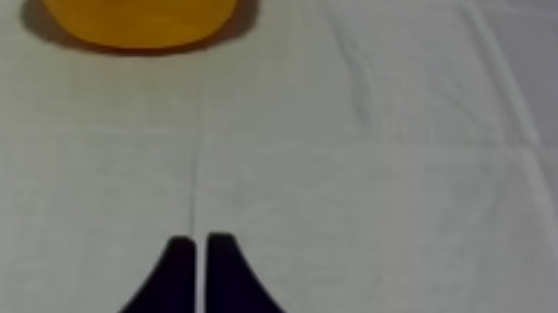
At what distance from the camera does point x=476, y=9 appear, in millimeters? 459 millimeters
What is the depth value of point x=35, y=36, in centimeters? 38 centimeters
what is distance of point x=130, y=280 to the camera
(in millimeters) 271 millimeters
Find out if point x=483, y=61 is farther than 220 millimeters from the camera Yes
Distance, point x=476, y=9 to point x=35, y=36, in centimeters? 37 centimeters
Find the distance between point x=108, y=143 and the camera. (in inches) 13 inches
